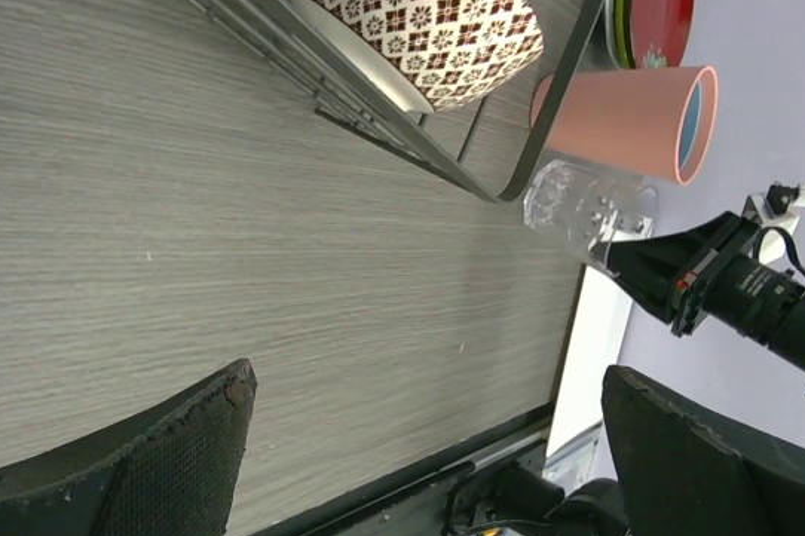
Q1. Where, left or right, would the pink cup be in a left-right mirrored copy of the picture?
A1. Left

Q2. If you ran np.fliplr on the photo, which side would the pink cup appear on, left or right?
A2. Left

